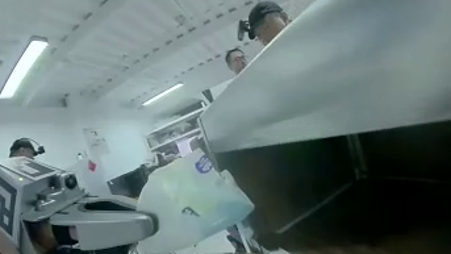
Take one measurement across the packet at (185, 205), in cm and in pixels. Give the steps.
Actual size ~ 8.7 cm
Edges: (166, 165), (202, 241)
Size in pixels = sqrt((202 - 166)**2 + (241 - 165)**2) = 84 px
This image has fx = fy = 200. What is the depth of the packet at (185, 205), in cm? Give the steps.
Depth = focal length * actual size / size in pixels = 200 * 8.7 / 84 = 20.7 cm
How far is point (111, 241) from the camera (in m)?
0.161
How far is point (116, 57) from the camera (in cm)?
301.2
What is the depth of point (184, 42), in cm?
328.5
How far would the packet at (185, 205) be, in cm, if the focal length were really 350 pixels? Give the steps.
Depth = focal length * actual size / size in pixels = 350 * 8.7 / 84 = 36.2 cm
